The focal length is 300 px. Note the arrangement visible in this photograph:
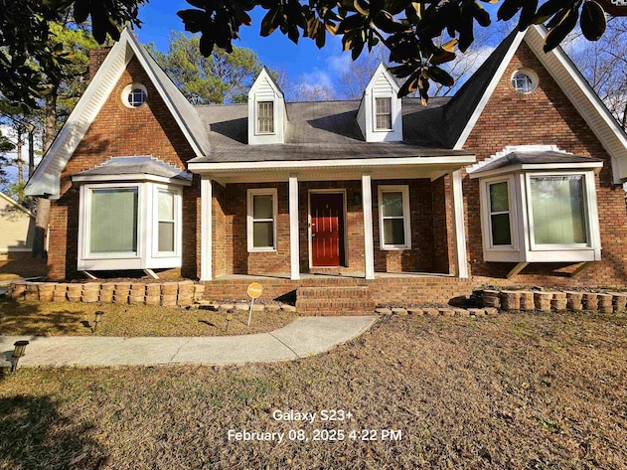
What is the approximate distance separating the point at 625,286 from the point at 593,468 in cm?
768

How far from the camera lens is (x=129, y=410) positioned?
9.95ft

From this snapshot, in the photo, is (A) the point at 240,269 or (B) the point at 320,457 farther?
(A) the point at 240,269

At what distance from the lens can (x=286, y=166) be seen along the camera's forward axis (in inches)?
292

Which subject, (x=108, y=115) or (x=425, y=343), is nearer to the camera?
(x=425, y=343)

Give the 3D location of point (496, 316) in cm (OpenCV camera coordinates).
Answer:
(378, 168, 623)

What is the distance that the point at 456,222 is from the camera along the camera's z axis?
7.48 m

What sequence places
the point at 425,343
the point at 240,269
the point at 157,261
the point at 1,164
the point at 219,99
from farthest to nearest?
1. the point at 1,164
2. the point at 219,99
3. the point at 240,269
4. the point at 157,261
5. the point at 425,343

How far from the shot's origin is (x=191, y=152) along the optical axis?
834cm

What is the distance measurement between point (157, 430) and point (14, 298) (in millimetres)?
7016

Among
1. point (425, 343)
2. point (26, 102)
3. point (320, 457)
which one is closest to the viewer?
point (320, 457)

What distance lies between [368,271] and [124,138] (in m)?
7.69

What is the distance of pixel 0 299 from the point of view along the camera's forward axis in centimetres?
707

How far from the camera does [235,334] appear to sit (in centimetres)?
532

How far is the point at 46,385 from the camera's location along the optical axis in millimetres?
3574

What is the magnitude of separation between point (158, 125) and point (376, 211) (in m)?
6.76

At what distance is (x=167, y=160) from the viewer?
8.32 metres

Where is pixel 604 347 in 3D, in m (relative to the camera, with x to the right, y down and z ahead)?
(4.41, 1.70, 4.57)

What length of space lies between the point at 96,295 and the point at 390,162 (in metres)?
7.58

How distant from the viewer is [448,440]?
2605 millimetres

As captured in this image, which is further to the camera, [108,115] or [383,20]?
[108,115]

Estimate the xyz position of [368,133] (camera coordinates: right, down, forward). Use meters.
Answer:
(1.65, -3.07, 9.11)

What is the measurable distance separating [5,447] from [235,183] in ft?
24.5
